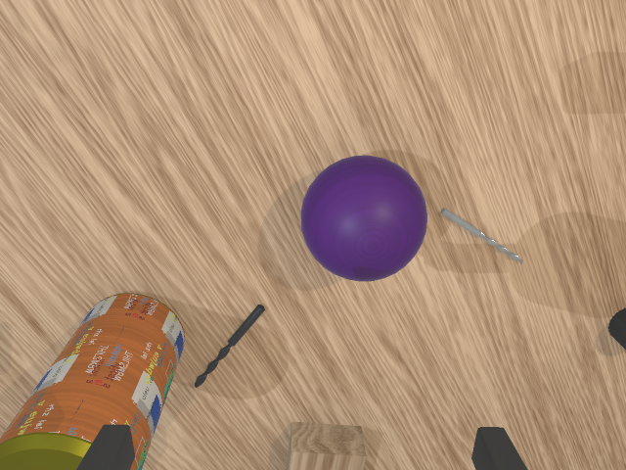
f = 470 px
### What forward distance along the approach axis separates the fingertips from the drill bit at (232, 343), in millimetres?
Along the gripper's pointing direction, the drill bit at (232, 343) lies ahead of the fingertips by 178 mm.

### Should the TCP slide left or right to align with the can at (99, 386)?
Relative to the gripper, the can at (99, 386) is on the left.

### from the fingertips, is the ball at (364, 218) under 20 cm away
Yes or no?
yes

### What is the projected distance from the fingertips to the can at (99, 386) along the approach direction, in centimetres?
Only counting the approach direction, the can at (99, 386) is forward of the fingertip plane by 9.6 cm.

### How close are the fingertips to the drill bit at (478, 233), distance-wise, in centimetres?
The drill bit at (478, 233) is located 21.4 cm from the end effector's fingertips.

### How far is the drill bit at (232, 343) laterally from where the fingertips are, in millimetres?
The left-right offset of the drill bit at (232, 343) with respect to the end effector is 52 mm left.

